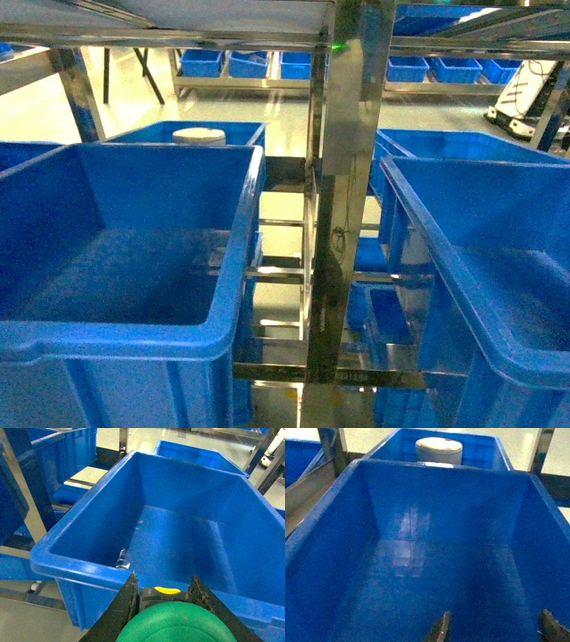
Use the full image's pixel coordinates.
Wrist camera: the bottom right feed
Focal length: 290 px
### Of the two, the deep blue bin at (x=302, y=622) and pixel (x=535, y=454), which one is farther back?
Pixel (x=535, y=454)

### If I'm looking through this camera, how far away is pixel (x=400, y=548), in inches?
Approximately 24.8 in

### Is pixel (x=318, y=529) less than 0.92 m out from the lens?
Yes

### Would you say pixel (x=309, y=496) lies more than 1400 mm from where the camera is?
No

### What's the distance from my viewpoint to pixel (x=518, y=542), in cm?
Approximately 58.4 cm

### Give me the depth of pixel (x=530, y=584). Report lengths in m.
Approximately 0.491 m

